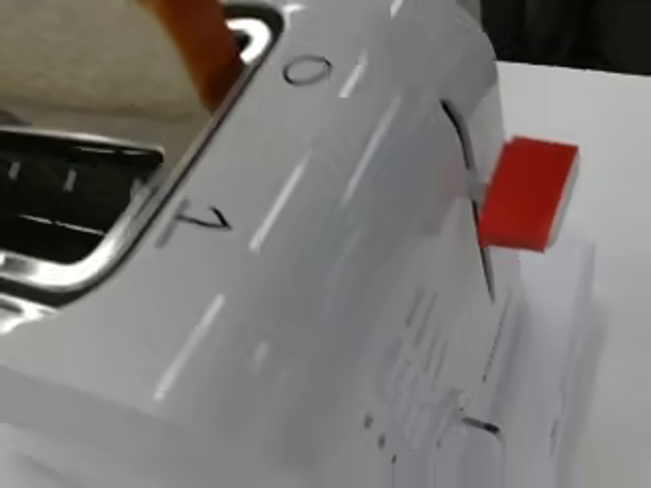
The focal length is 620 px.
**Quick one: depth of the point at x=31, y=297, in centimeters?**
14.0 centimeters

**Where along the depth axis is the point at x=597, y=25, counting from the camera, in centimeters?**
141.5 centimeters

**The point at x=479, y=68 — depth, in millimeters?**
185 millimeters

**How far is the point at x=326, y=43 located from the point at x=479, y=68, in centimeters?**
4.9 centimeters

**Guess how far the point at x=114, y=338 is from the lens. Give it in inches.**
5.0 inches

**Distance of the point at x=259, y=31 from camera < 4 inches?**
No

